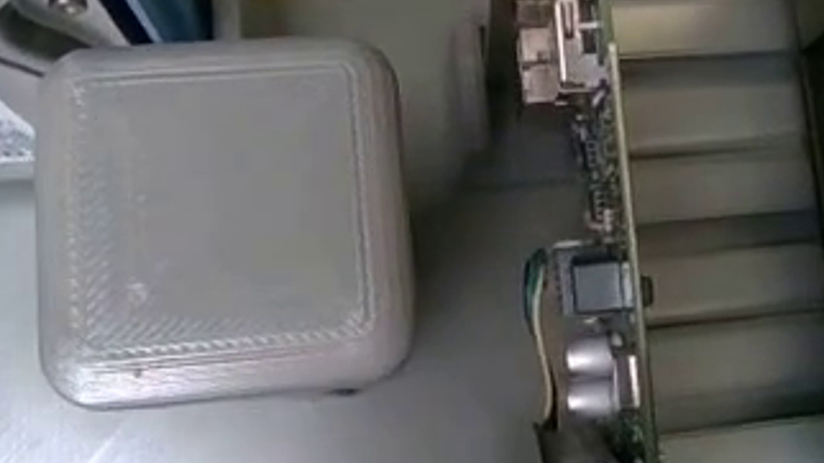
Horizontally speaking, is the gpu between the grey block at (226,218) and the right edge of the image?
yes
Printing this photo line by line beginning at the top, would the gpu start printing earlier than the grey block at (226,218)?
no
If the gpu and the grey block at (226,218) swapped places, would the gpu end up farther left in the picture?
yes
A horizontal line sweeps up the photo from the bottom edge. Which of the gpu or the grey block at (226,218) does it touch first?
the gpu
